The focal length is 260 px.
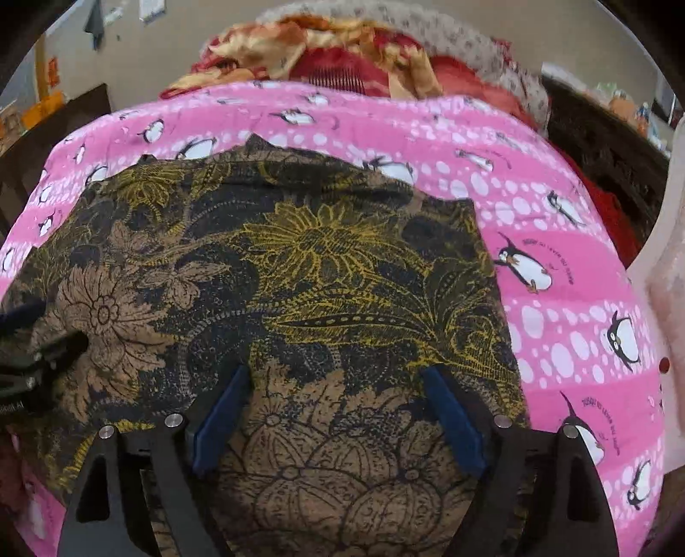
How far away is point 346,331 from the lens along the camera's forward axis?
0.435 feet

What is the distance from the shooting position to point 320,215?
0.561 ft

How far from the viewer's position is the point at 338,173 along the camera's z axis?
18.5 centimetres

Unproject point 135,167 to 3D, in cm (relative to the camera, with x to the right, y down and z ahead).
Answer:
(-19.8, -12.4, 17.5)

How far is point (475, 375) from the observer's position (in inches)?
4.79

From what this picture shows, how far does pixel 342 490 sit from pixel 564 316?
0.185 metres

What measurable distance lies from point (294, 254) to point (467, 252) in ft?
0.390

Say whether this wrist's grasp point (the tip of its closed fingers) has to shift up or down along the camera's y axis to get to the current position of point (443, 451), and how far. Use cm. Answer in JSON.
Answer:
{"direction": "down", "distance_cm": 3.5}

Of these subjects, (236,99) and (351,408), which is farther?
(236,99)

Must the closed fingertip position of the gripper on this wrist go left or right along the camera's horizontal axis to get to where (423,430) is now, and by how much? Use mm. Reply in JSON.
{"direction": "right", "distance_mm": 37}

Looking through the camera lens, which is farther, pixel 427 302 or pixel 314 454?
pixel 427 302

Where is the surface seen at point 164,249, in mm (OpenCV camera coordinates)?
(-118, -31, 147)

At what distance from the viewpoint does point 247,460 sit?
0.094m

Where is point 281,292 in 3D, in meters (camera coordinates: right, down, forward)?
(-0.031, -0.001, 0.141)

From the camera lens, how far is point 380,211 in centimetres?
17.7

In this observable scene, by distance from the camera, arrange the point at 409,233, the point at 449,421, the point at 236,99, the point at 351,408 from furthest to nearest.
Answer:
the point at 236,99 → the point at 409,233 → the point at 351,408 → the point at 449,421

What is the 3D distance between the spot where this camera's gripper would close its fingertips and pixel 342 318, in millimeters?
25

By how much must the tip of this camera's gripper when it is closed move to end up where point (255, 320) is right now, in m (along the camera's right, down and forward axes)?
(-0.045, -0.023, 0.002)

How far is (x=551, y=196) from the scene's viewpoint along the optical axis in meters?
0.195

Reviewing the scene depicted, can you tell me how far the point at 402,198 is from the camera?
0.606 ft

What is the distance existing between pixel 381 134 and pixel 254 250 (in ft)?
0.590

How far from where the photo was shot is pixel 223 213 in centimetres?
16.4

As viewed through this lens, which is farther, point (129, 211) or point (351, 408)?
point (129, 211)

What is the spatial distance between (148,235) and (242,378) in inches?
5.32

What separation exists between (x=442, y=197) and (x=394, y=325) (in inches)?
5.16

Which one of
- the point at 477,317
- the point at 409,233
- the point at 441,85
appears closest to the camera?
the point at 477,317

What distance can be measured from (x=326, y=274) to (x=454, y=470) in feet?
0.405
